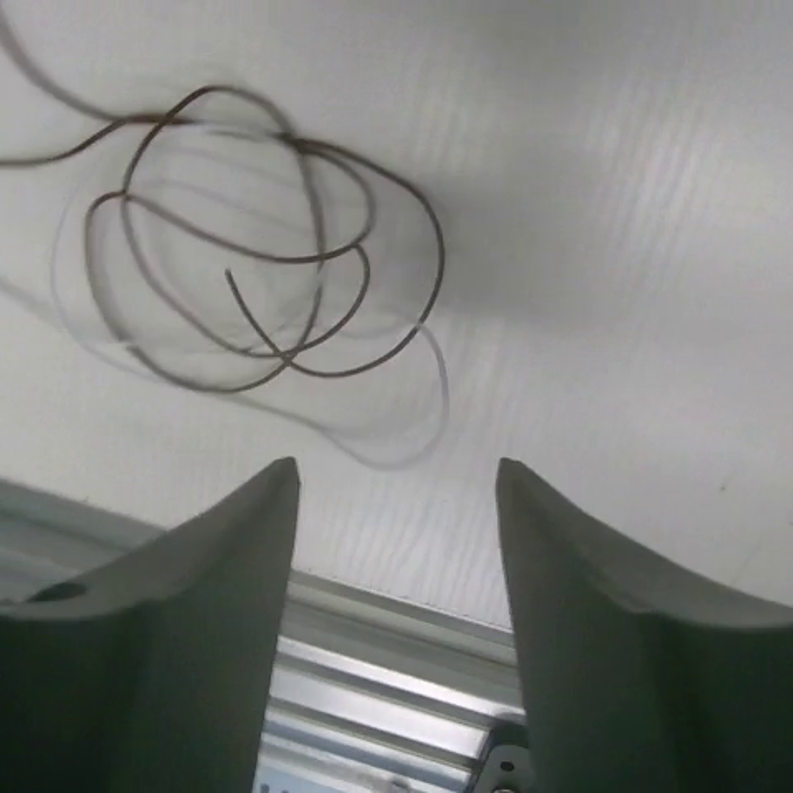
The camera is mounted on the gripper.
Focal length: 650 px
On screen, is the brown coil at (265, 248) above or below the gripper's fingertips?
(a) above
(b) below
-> a
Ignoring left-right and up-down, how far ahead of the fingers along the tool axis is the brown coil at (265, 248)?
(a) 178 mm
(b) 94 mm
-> b
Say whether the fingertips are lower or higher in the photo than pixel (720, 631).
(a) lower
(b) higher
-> b
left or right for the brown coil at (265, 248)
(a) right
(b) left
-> b
